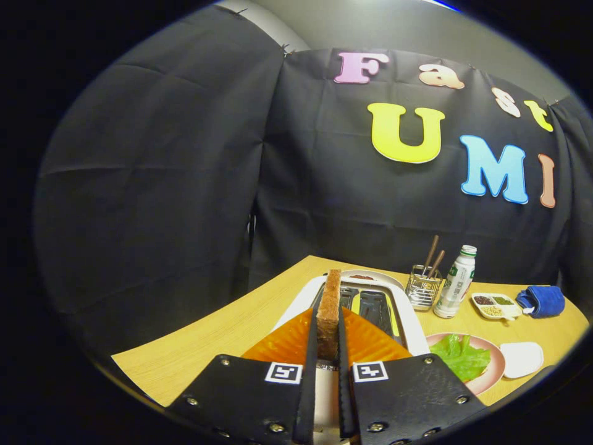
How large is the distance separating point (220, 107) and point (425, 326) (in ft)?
3.377

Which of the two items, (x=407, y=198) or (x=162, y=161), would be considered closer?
(x=162, y=161)

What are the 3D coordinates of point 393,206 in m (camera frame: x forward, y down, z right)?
(0.699, -0.072, 0.364)

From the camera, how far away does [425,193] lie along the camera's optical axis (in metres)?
0.647

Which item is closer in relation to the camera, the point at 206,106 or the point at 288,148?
the point at 206,106

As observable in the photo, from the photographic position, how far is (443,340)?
0.750ft

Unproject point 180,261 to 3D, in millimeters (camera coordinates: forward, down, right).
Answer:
(649, 154, -437)

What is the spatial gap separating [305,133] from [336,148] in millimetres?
173

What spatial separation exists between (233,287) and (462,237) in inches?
41.44

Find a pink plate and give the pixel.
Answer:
(493,377)

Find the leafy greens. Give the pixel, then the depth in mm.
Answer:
(462,356), 169 mm

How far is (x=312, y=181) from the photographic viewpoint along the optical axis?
0.825 meters

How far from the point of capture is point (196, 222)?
69.9 centimetres

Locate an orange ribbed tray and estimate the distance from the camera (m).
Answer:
(292, 343), 0.087 m

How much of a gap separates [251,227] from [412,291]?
2.615ft

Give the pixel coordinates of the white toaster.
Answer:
[388, 309]

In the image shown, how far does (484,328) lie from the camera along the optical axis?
0.248 meters

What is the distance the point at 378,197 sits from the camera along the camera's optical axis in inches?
28.41

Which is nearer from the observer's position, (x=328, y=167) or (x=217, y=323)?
(x=217, y=323)

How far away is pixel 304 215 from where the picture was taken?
2.816 ft

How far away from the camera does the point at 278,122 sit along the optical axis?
87.0 cm
